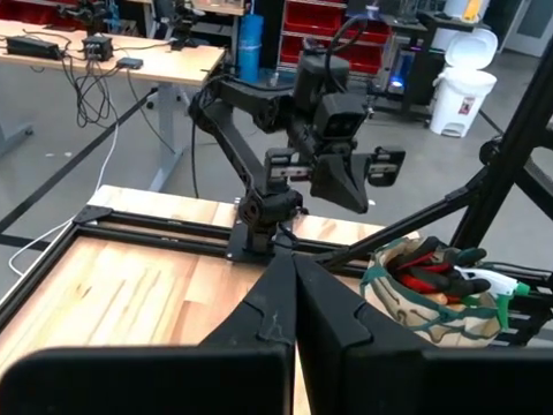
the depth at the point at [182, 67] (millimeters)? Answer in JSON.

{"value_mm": 2017}

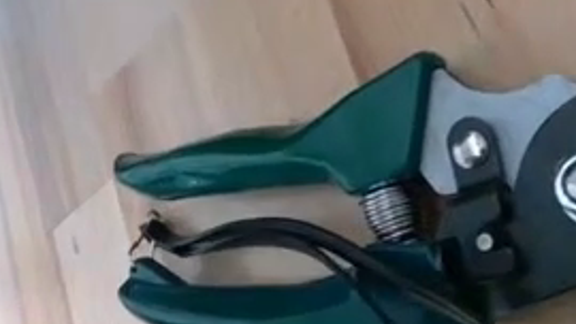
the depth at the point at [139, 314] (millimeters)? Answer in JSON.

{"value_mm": 167}

